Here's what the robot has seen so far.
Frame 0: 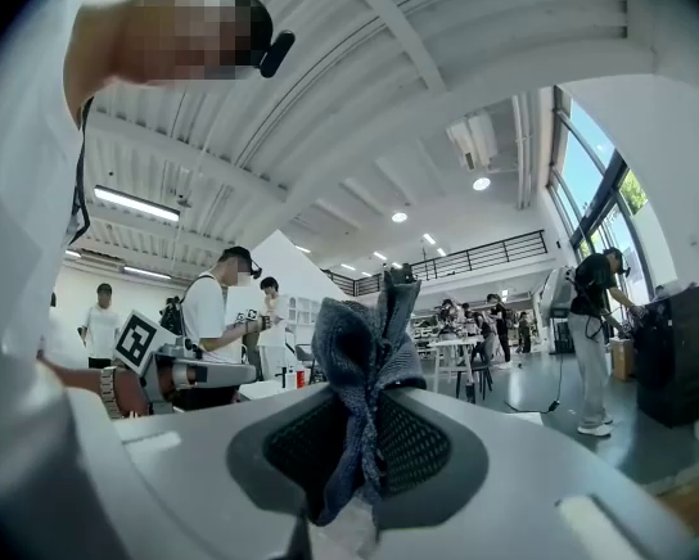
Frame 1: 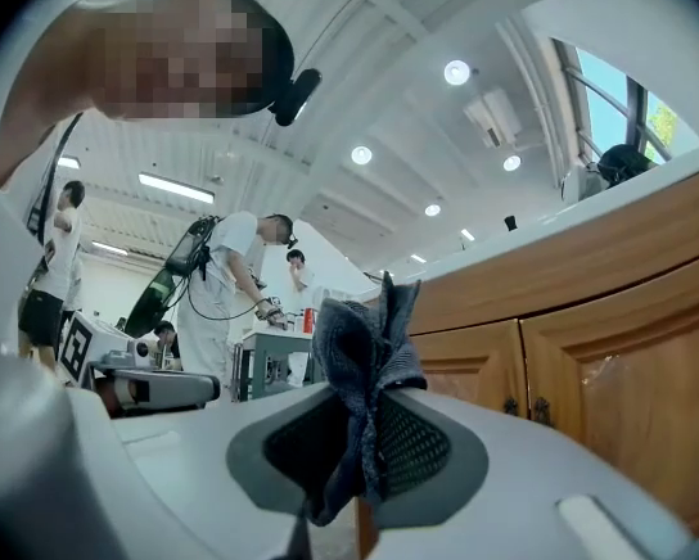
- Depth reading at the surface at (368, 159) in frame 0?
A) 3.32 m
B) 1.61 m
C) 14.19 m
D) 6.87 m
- B
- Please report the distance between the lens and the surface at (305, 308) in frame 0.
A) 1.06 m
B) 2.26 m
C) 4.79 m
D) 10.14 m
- C
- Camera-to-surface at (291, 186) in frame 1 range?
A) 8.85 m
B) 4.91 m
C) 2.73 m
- C
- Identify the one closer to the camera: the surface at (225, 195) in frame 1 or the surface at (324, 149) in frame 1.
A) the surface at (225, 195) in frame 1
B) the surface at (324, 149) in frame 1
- B
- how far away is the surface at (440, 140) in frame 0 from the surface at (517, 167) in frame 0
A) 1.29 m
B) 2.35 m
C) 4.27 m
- B
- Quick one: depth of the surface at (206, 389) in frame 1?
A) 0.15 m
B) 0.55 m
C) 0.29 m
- A
